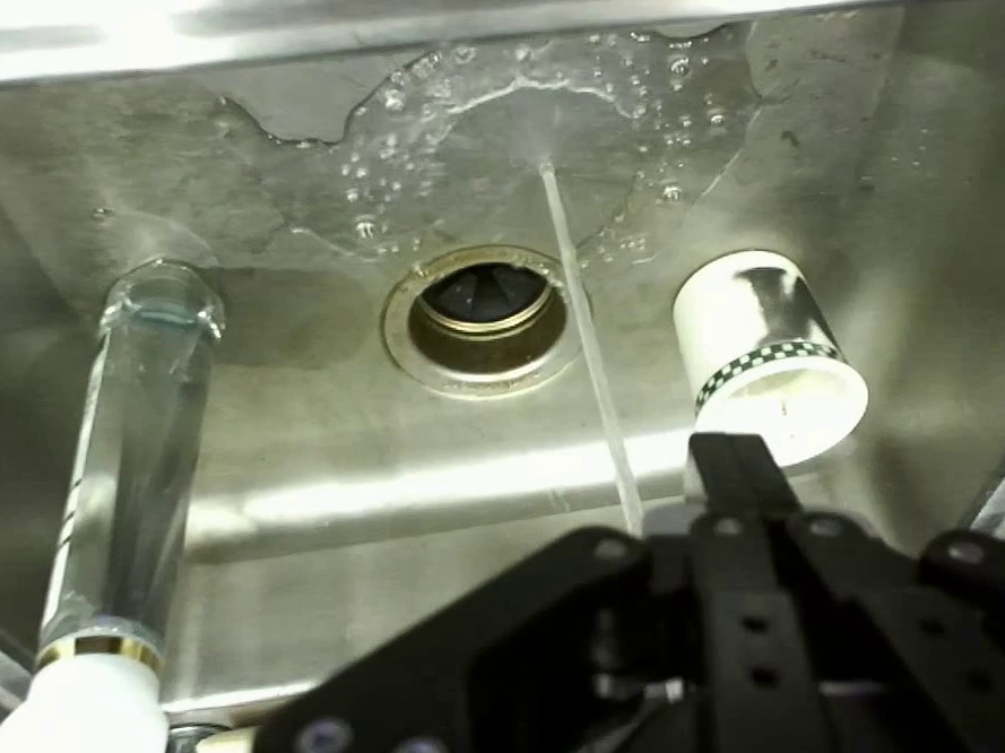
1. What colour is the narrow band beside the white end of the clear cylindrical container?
Gold
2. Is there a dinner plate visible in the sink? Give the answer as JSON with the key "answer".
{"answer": "no"}
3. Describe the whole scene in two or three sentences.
A metal sink is seen from above, with a thin stream of water running past a round drain and splashing on the metal. A clear cylindrical container lies on the left, and a white cup with a checkered band near its rim is on the right. Dark gripper parts cover the lower right of the view.
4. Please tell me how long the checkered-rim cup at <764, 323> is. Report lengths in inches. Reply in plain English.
Roughly 4.4 inches at its longest.
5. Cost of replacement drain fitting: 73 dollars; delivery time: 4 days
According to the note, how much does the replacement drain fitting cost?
The replacement drain fitting costs 73 dollars.
